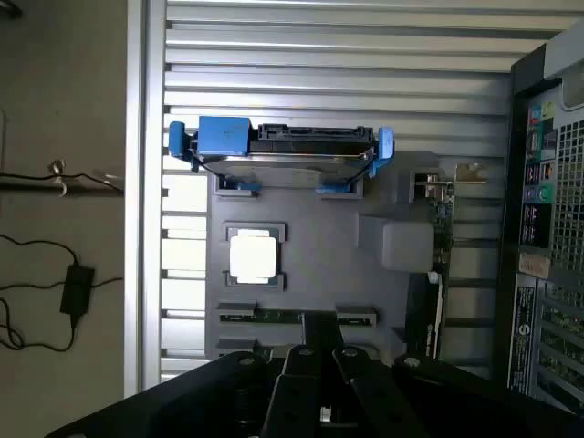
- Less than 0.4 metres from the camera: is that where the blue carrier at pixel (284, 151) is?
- Yes
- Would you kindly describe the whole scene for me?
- A grey tray holding several computer parts sits on a slatted work surface, with a black gripper reaching in from the bottom. Part of a computer with coloured ports is visible on the right. Black cables lie on the floor to the left.
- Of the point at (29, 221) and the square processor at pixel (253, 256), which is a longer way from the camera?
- The point at (29, 221) is deeper.
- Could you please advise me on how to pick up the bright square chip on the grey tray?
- Hold it gently by its edges and avoid touching its underside.
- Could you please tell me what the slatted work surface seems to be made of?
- It seems to be made of silvery metal, probably aluminium.
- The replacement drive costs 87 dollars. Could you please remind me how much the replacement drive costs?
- 87 dollars.
